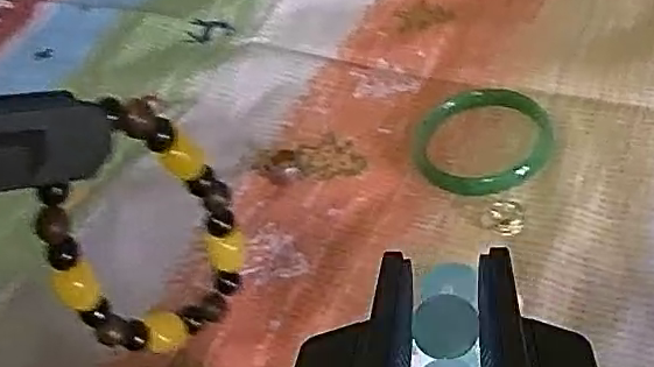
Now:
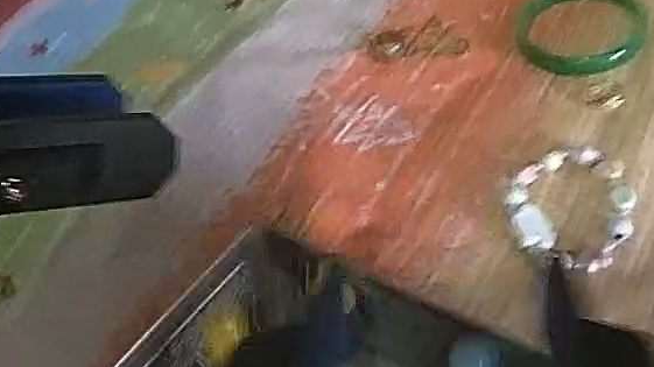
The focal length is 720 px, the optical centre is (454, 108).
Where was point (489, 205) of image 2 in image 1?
hidden
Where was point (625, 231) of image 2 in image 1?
out of view
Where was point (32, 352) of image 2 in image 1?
out of view
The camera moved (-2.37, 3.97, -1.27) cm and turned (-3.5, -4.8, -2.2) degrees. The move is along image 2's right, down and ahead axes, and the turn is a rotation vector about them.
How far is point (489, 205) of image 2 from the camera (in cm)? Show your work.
In image 1: hidden, so can't triangulate
Depth by eye ≈ 31.7 cm
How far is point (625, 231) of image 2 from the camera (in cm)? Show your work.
In image 1: out of view, so can't triangulate
Depth by eye ≈ 29.4 cm
